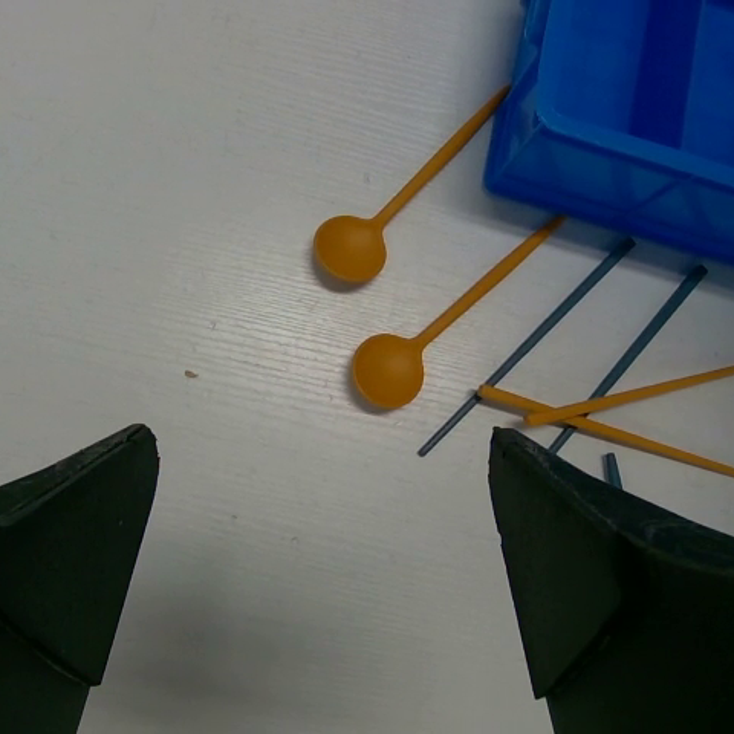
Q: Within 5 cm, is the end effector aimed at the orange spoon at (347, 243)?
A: No.
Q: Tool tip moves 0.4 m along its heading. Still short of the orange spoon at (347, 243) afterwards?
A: No.
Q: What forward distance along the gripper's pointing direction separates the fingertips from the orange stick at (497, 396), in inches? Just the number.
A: 4.8
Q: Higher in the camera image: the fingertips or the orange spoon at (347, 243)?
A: The orange spoon at (347, 243).
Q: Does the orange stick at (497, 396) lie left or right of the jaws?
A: right
